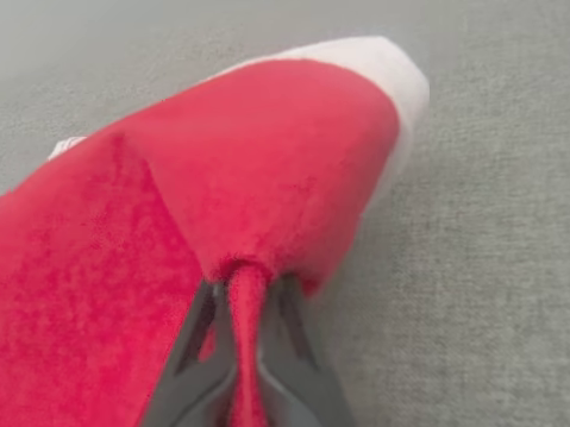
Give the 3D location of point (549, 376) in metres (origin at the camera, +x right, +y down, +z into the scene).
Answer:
(0.053, 0.033, 0.121)

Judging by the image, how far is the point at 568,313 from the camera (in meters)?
0.128

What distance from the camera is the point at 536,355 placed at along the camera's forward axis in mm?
124

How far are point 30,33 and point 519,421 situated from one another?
748 millimetres

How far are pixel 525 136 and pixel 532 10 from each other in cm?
6.3

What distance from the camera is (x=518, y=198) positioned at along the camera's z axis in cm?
15.2

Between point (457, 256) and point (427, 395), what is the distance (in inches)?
1.46

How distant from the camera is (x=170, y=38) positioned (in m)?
0.320

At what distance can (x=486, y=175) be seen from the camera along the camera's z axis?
0.161 metres

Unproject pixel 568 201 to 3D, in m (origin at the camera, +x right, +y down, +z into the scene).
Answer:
(0.068, -0.003, 0.146)

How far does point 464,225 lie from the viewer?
0.501 ft

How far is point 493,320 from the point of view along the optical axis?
13.3cm

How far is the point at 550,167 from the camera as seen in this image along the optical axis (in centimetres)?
15.5

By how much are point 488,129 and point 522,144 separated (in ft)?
0.039

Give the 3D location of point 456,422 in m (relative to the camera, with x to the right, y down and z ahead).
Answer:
(0.035, 0.043, 0.121)

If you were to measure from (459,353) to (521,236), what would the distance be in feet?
0.112

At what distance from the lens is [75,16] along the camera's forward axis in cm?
68.1
